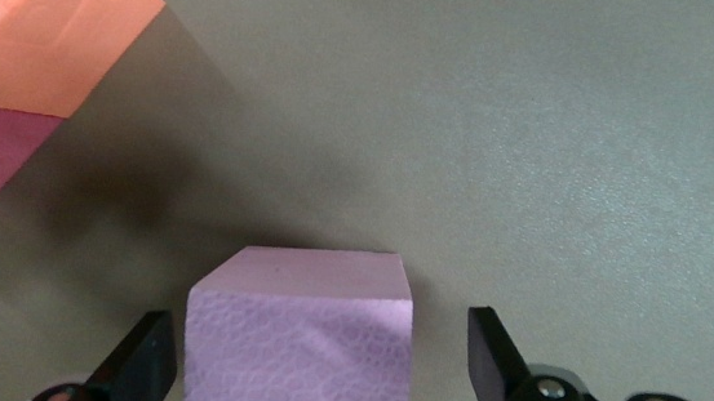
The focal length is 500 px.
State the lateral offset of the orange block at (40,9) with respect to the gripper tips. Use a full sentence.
Laterally, the orange block at (40,9) lies away from the gripper tips by 8.5 cm to the left.
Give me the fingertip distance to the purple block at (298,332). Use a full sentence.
The separation between the fingertips and the purple block at (298,332) measures 3.7 cm.
